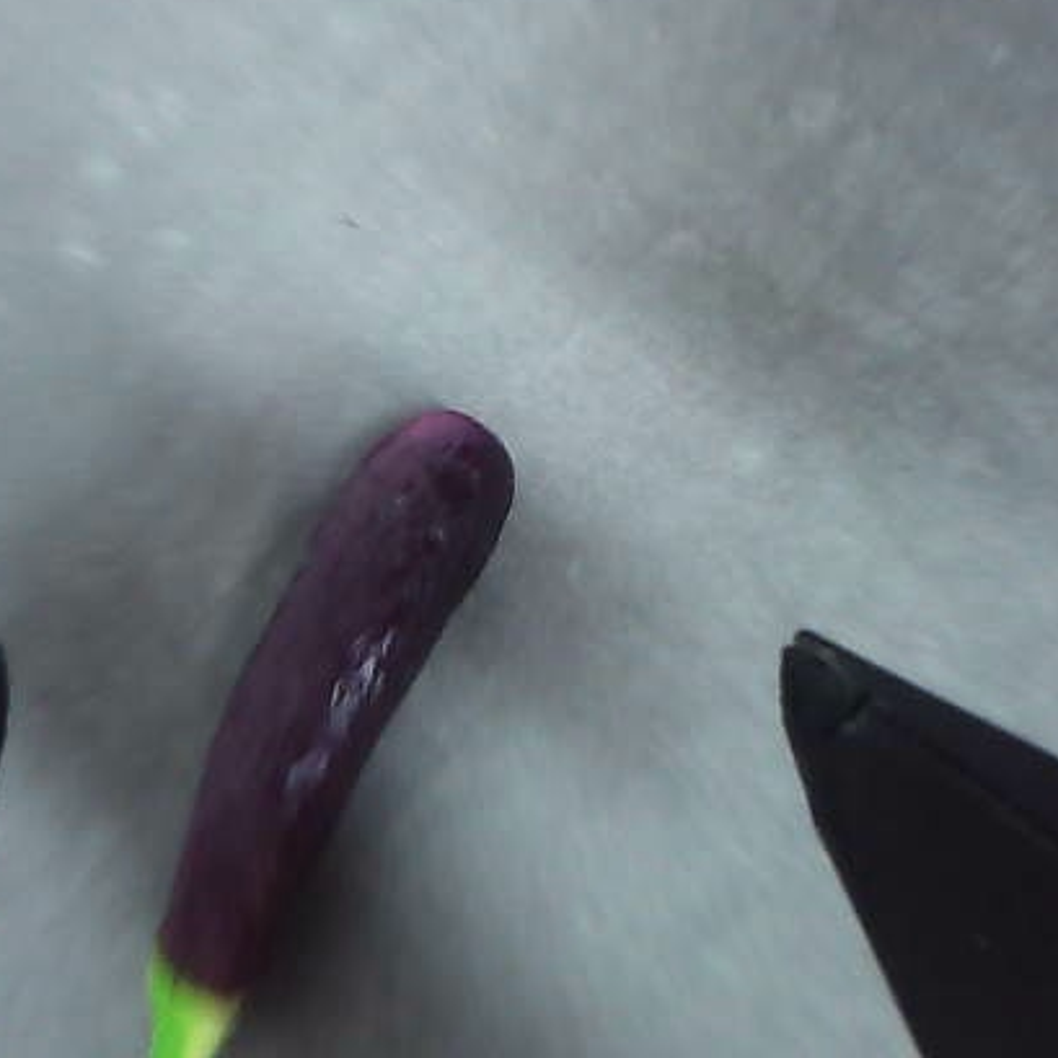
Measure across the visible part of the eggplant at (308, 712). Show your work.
True span ≈ 15.8 cm
Endpoints: (153, 997), (469, 418)
Span in pixels = √((469 - 153)² + (997 - 418)²) = 660 px
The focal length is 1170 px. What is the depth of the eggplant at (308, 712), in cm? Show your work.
Distance from the camera = focal length × true span / span in pixels = 1170 × 15.8 / 660 = 28.0 cm
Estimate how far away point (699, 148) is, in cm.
35.7
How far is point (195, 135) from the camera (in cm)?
39.7
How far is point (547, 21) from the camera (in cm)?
38.7
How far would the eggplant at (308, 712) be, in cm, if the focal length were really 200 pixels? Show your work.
Distance from the camera = focal length × true span / span in pixels = 200 × 15.8 / 660 = 4.8 cm
